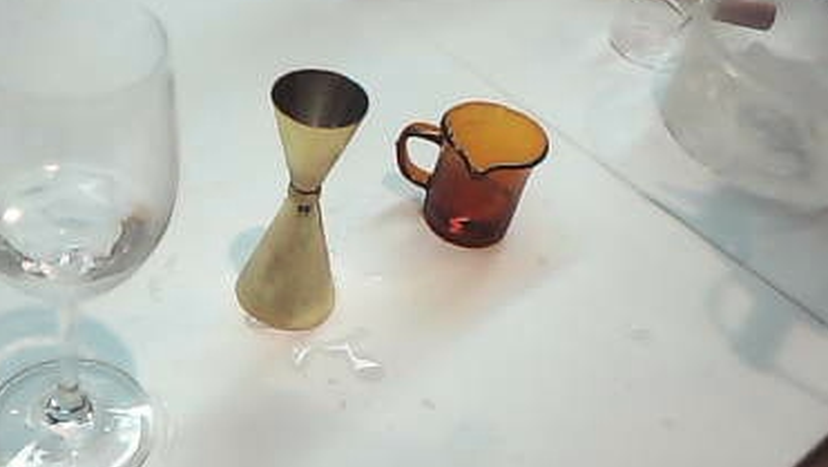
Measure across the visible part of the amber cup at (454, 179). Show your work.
Real span ≈ 7.5 cm
Edges: (431, 224), (494, 103)
Span in the image = √((494 − 431)² + (224 − 103)²) = 136 px
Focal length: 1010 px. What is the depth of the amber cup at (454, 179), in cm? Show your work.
Distance = focal length × real span / span in the image = 1010 × 7.5 / 136 = 55.7 cm
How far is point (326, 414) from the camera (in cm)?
47.0
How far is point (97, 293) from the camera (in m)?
0.35
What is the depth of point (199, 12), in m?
0.70
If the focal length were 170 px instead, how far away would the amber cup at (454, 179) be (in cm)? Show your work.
Distance = focal length × real span / span in the image = 170 × 7.5 / 136 = 9.4 cm
